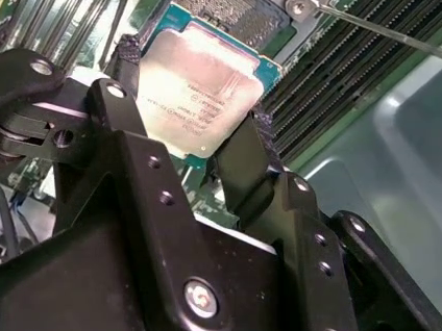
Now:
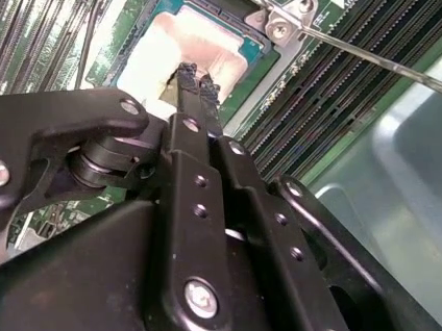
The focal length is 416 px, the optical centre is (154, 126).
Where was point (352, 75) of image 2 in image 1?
[361, 55]
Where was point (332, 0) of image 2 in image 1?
out of view
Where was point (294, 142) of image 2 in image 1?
[302, 115]
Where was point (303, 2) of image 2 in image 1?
out of view
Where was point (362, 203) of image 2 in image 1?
[360, 174]
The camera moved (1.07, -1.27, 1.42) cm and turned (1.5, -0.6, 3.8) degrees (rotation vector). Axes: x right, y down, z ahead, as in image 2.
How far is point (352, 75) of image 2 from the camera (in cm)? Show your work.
In image 1: (361, 55)
Lens distortion: small
Corrected for the turn = (361, 55) rotated by (-1.5, 0.6, -3.8) degrees = (361, 52)
Disparity in y = 52 - 75 = -23 px
Pixels from centre = 52 - 126 = -74 px
Depth = (focal length * move down - pixels from centre * move ahead) / disparity = (416 * (-1.27) - (-74) * 1.42) / (-23) = (-528.32 - (-105.08)) / (-23) = -423.24 / (-23) = 18.4 cm
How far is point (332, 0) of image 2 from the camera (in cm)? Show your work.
In image 1: out of view, so can't triangulate
Estimated depth ≈ 15.9 cm
